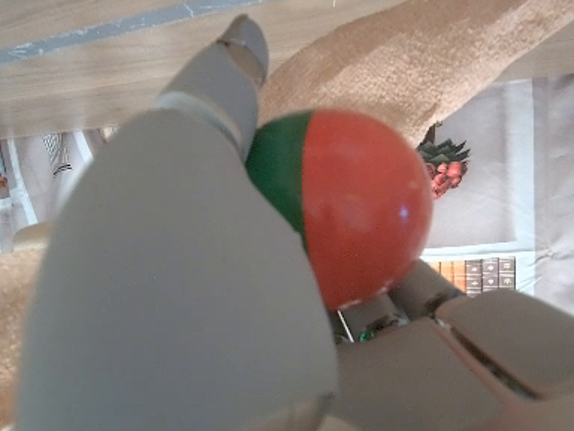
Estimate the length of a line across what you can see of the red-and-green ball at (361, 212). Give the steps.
Actual size ≈ 5.3 cm
Edges: (302, 113), (401, 278)
Apparent size = √((401 − 302)² + (278 − 113)²) = 192 px
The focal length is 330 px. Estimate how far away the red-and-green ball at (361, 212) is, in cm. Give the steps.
Distance from the camera = focal length × actual size ÷ apparent size = 330 × 5.3 ÷ 192 = 9.1 cm
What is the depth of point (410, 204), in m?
0.093
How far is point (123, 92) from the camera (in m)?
0.396
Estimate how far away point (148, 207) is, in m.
0.050
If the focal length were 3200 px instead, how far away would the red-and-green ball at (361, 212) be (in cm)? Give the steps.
Distance from the camera = focal length × actual size ÷ apparent size = 3200 × 5.3 ÷ 192 = 88.3 cm
